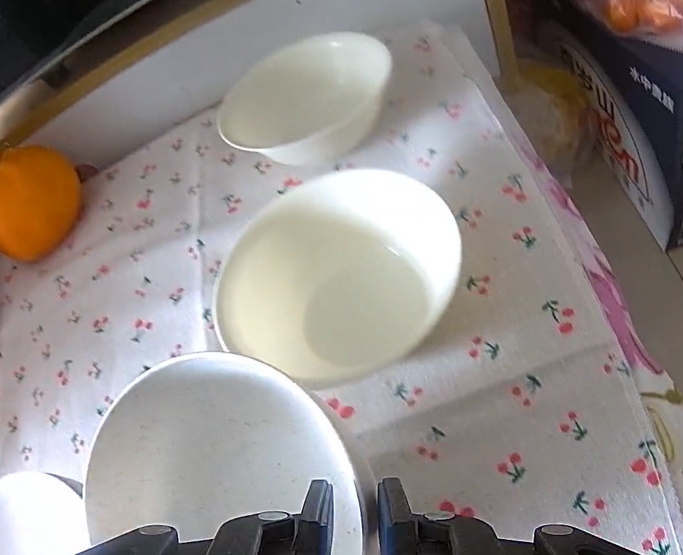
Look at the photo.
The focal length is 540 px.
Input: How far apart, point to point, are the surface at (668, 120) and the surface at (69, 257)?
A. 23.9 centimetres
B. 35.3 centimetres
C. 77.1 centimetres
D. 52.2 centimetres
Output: D. 52.2 centimetres
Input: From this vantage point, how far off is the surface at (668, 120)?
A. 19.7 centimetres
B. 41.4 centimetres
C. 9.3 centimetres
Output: B. 41.4 centimetres
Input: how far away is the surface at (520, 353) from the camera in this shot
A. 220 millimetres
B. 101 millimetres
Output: A. 220 millimetres
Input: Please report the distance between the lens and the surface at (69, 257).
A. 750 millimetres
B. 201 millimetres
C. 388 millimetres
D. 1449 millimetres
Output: C. 388 millimetres
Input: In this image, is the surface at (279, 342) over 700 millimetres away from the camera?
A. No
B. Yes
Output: A. No
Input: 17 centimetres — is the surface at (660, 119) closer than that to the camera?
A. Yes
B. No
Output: B. No
